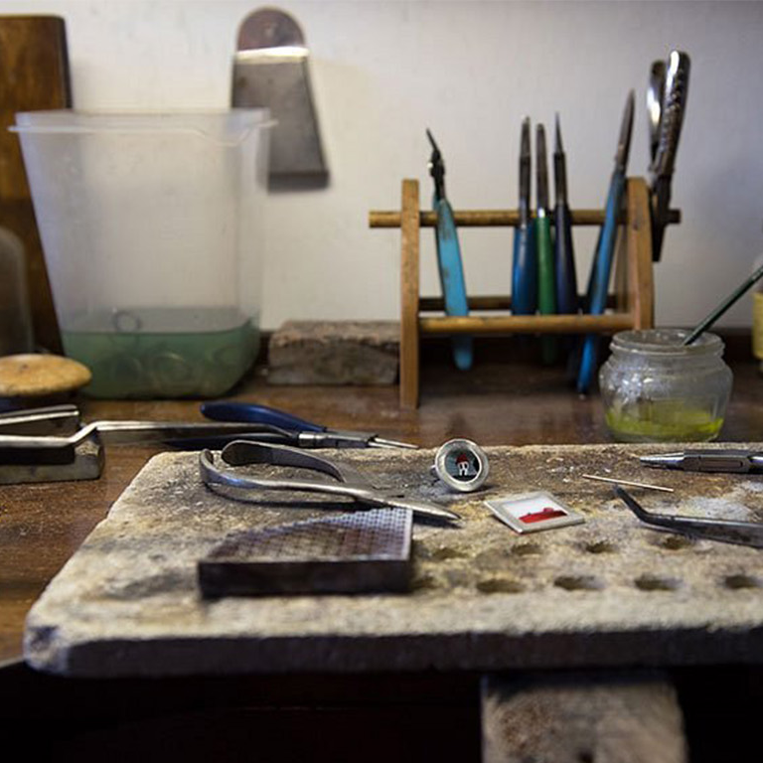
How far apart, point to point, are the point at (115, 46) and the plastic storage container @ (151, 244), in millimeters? A string stretched from the point at (115, 46) to the plastic storage container @ (151, 244) would measure 143 mm.
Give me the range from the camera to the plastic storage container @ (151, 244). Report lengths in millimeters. Seen from the camera, the plastic storage container @ (151, 244) lies at a depth of 830 mm.
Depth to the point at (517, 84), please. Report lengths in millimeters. The point at (517, 84) lies at roughly 916 mm from the camera.
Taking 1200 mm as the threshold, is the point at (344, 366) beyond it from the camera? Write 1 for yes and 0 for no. 0
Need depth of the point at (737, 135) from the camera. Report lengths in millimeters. Along the camera's viewing axis, the point at (737, 135) is 926 mm out.
